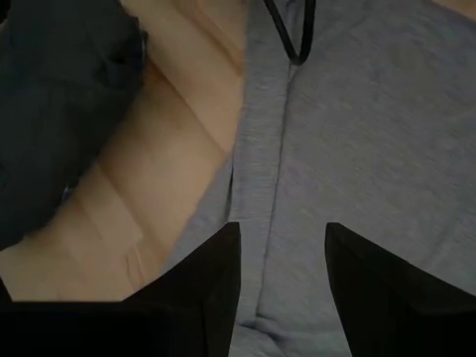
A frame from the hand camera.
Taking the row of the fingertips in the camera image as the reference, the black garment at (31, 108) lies above it.
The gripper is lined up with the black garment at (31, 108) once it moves 25.3 cm left and 0.7 cm up.
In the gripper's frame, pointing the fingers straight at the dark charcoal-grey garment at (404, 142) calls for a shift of 14.7 cm right and 2.6 cm down.
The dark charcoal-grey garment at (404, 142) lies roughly 28.0 cm from the fingertips.
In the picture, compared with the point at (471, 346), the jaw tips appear higher.
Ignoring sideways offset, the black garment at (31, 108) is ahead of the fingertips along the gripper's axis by 25.3 cm.
